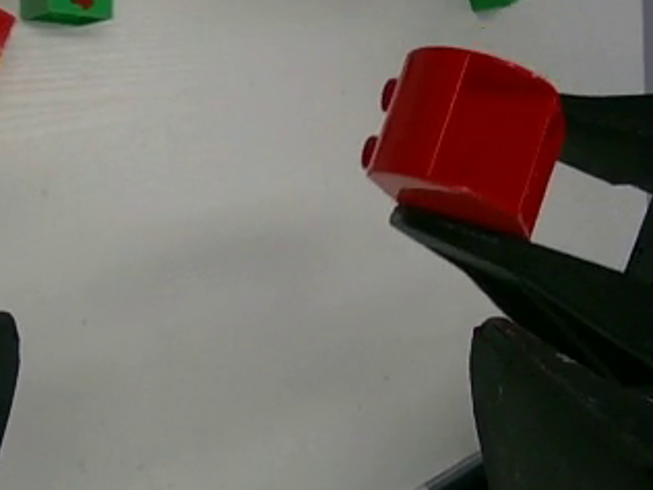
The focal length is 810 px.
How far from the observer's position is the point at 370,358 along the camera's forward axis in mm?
542

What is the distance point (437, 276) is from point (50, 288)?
29.0cm

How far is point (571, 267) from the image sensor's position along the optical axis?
204 mm

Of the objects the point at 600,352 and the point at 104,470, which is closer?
the point at 600,352

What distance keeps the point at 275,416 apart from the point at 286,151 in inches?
6.25

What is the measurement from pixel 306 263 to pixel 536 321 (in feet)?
0.88

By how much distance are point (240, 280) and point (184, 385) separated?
6.7cm

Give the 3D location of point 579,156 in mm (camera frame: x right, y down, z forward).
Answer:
(72, -25, 236)

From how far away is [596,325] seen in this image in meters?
0.20

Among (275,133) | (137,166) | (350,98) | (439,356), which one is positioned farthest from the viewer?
(439,356)

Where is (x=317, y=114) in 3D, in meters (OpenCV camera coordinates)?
(-0.006, -0.078, 0.488)

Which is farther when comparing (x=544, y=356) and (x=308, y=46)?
(x=308, y=46)

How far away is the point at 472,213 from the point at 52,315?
0.25 m

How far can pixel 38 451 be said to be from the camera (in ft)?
1.26

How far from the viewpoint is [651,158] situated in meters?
0.22

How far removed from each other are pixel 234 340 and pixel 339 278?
88mm

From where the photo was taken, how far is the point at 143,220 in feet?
1.36

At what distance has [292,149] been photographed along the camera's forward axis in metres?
0.48

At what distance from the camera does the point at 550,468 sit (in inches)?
4.25

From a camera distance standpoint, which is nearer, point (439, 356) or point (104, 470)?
point (104, 470)

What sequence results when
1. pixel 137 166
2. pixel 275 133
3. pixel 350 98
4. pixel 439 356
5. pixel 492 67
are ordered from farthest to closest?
1. pixel 439 356
2. pixel 350 98
3. pixel 275 133
4. pixel 137 166
5. pixel 492 67

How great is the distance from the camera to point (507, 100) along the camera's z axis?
0.598 ft

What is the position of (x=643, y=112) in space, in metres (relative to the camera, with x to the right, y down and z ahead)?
(0.078, -0.033, 0.205)
